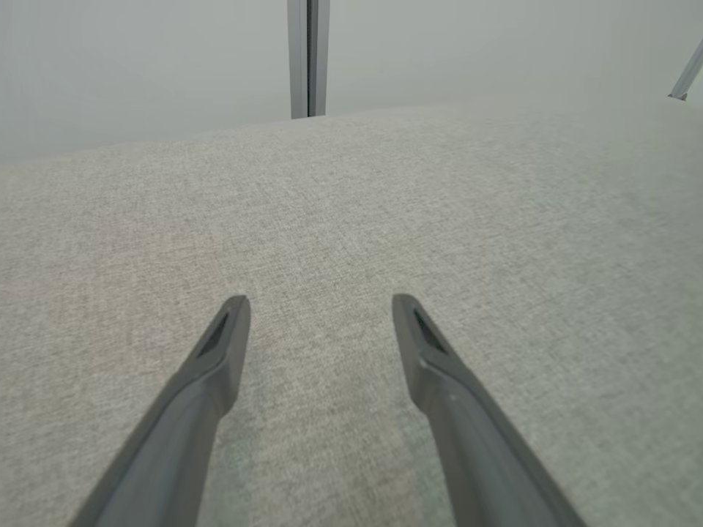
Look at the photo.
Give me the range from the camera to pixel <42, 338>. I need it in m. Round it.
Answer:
approx. 0.12 m
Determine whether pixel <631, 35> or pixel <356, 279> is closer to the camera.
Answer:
pixel <356, 279>
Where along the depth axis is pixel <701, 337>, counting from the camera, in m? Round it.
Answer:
approx. 0.14 m
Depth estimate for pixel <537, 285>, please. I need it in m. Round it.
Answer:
approx. 0.15 m
